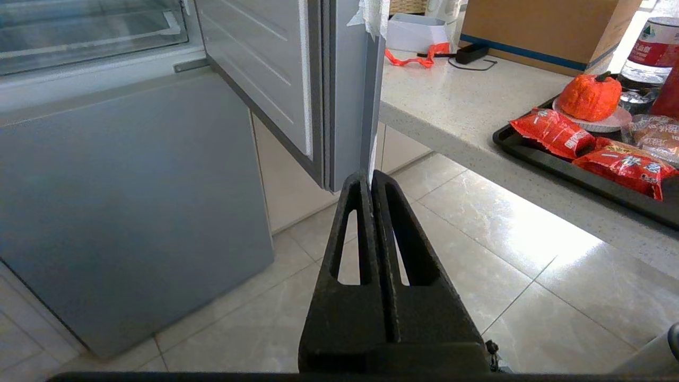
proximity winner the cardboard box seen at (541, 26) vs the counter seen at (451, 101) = the counter
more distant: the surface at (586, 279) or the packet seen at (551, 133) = the surface at (586, 279)
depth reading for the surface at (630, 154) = 38 centimeters
